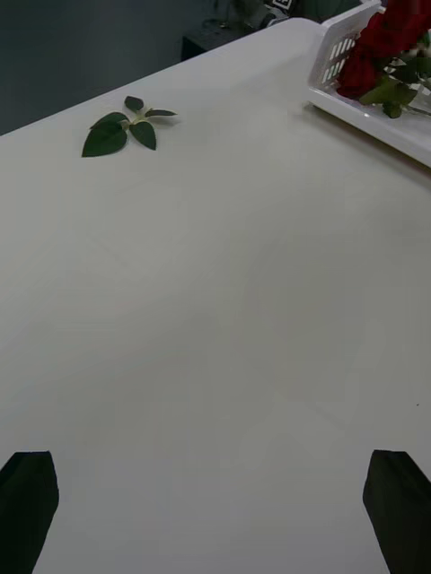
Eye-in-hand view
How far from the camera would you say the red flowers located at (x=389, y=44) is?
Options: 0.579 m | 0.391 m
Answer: 0.579 m
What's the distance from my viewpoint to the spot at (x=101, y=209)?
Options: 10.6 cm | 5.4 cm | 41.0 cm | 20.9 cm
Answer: 41.0 cm
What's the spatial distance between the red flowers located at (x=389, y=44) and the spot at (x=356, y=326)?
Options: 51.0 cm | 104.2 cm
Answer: 51.0 cm
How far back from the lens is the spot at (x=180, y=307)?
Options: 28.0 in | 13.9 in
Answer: 13.9 in
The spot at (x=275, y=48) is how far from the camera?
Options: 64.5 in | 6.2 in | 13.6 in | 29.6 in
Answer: 29.6 in
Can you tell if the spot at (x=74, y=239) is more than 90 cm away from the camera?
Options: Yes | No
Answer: No
